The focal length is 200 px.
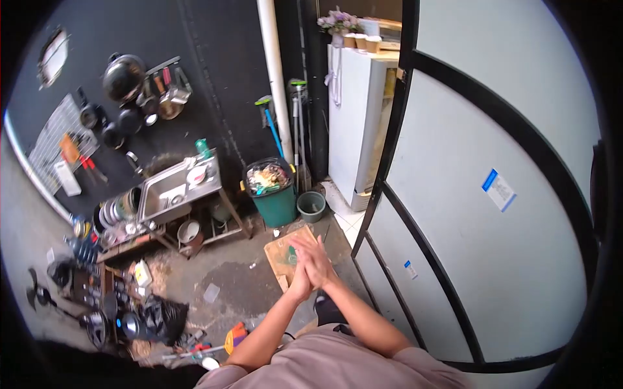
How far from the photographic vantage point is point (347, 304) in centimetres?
40.6

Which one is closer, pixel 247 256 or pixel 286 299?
pixel 286 299

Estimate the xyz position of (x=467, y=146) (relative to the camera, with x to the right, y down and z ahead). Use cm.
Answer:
(45.4, -12.1, 39.5)

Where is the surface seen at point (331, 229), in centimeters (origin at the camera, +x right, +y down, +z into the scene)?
(27.1, 35.0, 176.0)

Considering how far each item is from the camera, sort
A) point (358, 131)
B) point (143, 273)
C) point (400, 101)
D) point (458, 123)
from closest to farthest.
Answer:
point (458, 123) → point (400, 101) → point (358, 131) → point (143, 273)

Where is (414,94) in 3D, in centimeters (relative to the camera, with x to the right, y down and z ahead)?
(33.7, -28.8, 47.3)

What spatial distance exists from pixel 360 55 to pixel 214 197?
149.0 centimetres

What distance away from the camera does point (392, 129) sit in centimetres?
63.6

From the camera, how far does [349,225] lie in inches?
67.41

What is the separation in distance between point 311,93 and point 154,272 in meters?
2.232

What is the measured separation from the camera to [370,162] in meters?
1.337

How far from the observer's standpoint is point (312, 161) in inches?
72.26

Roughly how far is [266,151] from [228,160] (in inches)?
13.60

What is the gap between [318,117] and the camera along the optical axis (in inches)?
59.33

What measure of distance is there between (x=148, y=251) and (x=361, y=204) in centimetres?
223.2

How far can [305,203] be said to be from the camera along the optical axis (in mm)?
1839

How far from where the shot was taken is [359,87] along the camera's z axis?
3.312 feet

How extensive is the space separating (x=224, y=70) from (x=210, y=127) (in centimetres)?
45.2

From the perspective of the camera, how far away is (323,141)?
1.678 m

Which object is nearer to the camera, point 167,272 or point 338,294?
point 338,294

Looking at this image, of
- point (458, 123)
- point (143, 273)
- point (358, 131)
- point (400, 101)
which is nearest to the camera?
point (458, 123)

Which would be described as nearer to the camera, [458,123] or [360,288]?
[458,123]

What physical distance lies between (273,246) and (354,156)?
1.018 meters
